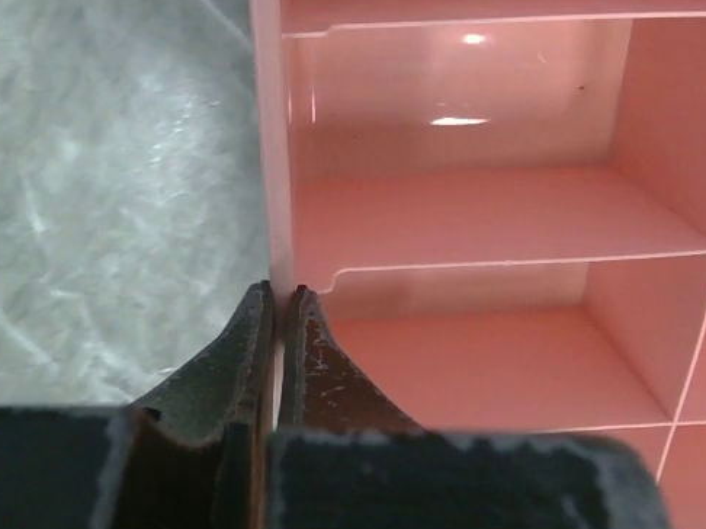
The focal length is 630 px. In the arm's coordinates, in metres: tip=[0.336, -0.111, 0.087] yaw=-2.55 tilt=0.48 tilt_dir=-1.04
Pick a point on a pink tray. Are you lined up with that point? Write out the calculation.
Pink tray: pixel (596, 66)
Going straight down, the gripper lands at: (290, 246)
Offset right in the picture ≈ 0.097 m
Offset up in the picture ≈ 0.044 m
Picture right, in the arm's axes = (cos(yaw), sin(yaw)) = (cos(-2.55), sin(-2.55)) = (-0.830, -0.558)
Picture up, in the arm's axes = (-sin(yaw), cos(yaw)) = (0.558, -0.830)
Move = offset right × picture right + offset up × picture up = 0.097 × (-0.830, -0.558) + 0.044 × (0.558, -0.830) = (-0.056, -0.091) m
Goal = tip + move = (0.336, -0.111) + (-0.056, -0.091) = (0.280, -0.202) m
Distance to move = √((-0.056)² + (-0.091)²) = 0.107 m
Lined up (within 0.02 m)? 0.107 ≥ 0.02, so no
